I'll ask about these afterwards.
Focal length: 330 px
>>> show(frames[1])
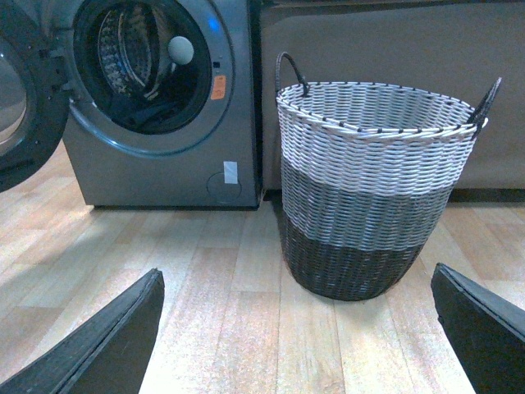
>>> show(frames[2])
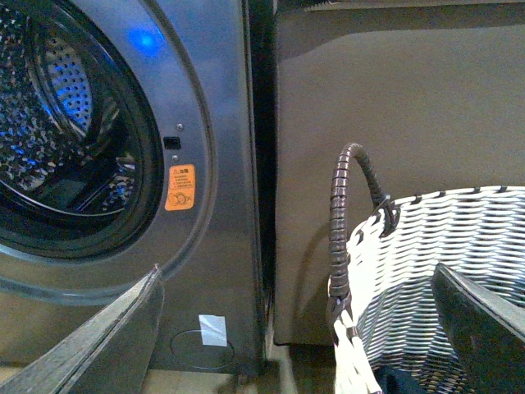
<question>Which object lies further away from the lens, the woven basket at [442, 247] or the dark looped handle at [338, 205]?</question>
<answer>the woven basket</answer>
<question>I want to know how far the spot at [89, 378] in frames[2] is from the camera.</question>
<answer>around 63mm</answer>
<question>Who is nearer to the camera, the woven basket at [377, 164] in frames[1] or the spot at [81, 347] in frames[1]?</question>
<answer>the spot at [81, 347] in frames[1]</answer>
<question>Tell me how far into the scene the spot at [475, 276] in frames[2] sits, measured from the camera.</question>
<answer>around 395mm</answer>
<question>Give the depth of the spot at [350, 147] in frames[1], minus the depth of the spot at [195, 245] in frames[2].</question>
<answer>160mm</answer>
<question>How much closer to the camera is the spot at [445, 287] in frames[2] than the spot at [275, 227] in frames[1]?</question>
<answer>943mm</answer>
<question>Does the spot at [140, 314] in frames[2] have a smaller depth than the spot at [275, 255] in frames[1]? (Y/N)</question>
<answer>Y</answer>
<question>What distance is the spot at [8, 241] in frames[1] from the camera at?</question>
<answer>around 1018mm</answer>
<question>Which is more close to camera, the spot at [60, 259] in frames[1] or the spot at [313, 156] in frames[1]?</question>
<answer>the spot at [313, 156] in frames[1]</answer>
